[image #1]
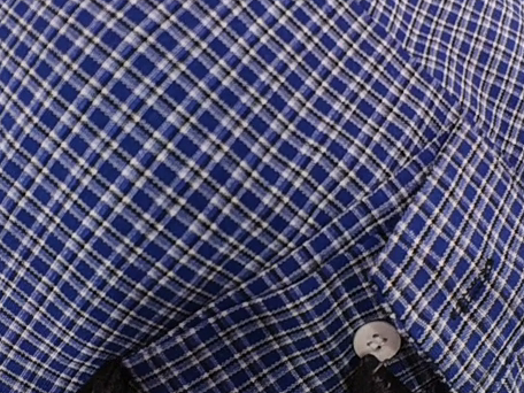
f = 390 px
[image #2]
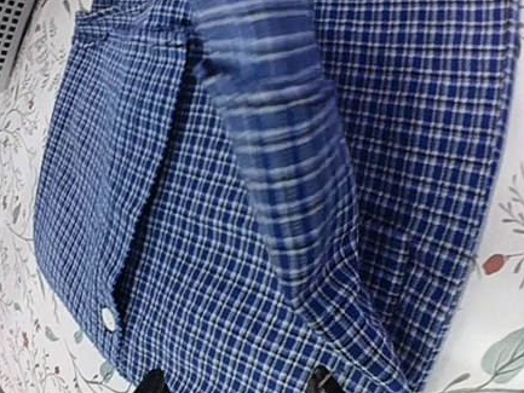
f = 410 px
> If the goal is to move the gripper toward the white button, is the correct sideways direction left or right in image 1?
right
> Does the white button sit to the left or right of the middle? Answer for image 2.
left
